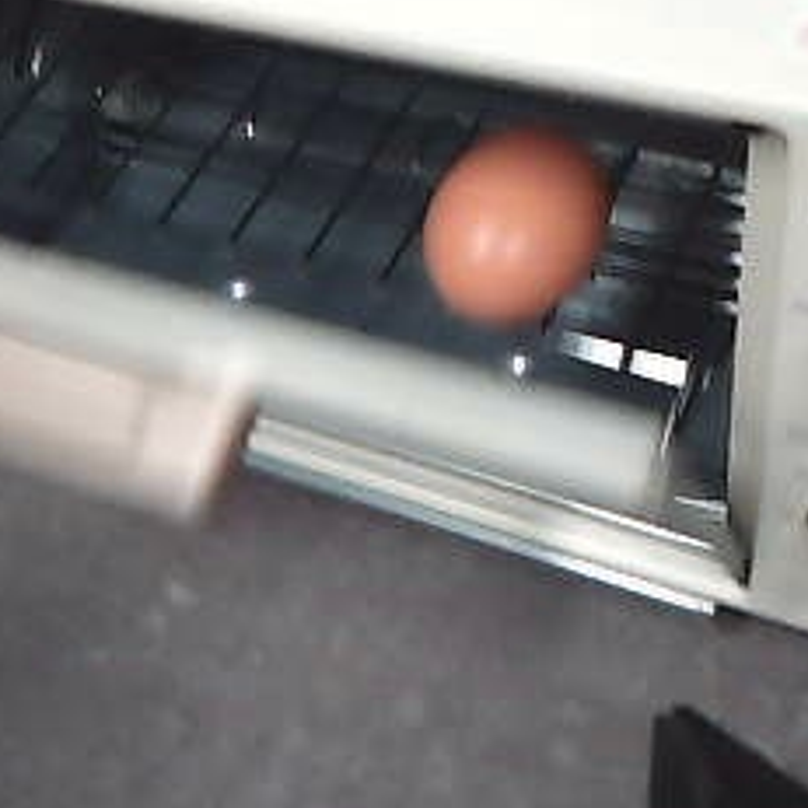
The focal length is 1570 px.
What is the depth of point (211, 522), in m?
0.49
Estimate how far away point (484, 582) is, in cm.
46.4
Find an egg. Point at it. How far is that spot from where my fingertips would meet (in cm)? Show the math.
Where the fingertips would meet: at (295, 765), depth ~ 12.3 cm
Egg: at (515, 215), depth ~ 38.1 cm
Ahead = object depth - fingertip depth = 38.1 - 12.3 = 25.8 cm
Right of the fingertips ~ 5.5 cm
Down from the fingertips ~ -7.1 cm
Total distance = sqrt(ahead**2 + right**2 + down**2) = sqrt(25.8**2 + 5.5**2 + (-7.1)**2) = 27.3 cm
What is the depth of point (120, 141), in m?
0.57
